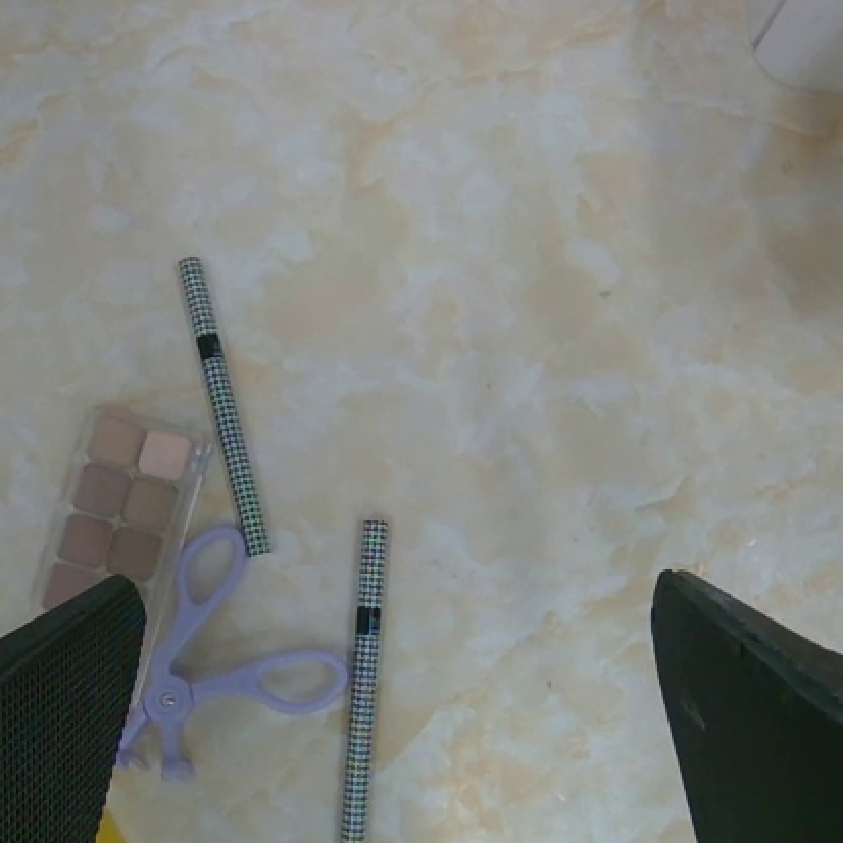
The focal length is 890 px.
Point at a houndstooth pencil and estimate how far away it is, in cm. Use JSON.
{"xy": [199, 301], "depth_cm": 37.1}
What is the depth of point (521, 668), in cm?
35.2
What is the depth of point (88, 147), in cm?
38.9
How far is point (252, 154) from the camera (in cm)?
38.7
